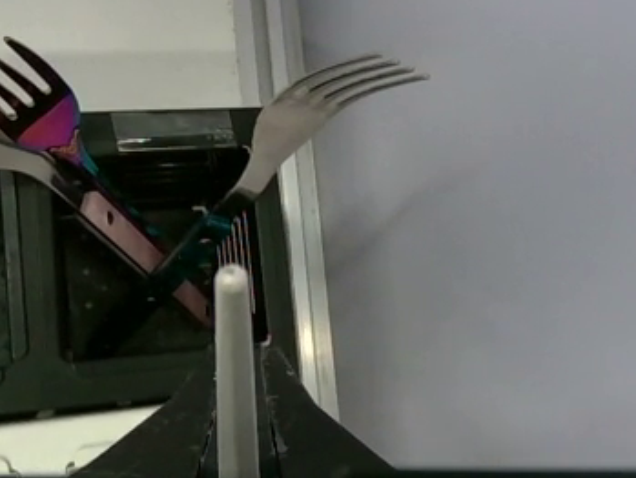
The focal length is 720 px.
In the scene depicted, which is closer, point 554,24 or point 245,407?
point 245,407

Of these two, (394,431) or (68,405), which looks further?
(394,431)

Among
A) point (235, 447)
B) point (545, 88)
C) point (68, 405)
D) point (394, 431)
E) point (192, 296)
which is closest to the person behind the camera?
point (235, 447)

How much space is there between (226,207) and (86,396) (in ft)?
0.284

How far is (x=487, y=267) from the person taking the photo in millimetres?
303

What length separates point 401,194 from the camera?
0.366 metres

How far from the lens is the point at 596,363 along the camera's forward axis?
9.66 inches

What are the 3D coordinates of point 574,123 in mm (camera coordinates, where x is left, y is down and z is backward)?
(-85, -38, -250)

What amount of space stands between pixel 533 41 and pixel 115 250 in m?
0.176

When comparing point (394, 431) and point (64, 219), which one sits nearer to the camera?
point (64, 219)

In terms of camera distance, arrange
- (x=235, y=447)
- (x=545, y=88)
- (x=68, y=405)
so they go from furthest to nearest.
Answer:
1. (x=545, y=88)
2. (x=68, y=405)
3. (x=235, y=447)

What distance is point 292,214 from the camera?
1.437 ft

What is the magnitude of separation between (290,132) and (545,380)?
129 mm

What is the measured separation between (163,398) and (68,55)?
227 mm

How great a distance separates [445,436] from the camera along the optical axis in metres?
0.334

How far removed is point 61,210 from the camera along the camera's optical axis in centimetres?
25.7

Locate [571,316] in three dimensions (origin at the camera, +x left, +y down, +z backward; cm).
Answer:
(-8.7, 2.7, -25.6)

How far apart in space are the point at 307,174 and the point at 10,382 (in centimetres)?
25.4

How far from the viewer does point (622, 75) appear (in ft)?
0.752

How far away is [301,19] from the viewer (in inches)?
18.10

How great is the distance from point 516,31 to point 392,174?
11.3 centimetres

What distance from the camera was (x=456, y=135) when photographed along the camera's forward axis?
0.319m

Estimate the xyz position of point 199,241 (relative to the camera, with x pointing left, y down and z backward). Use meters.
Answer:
(0.047, 0.001, -0.280)
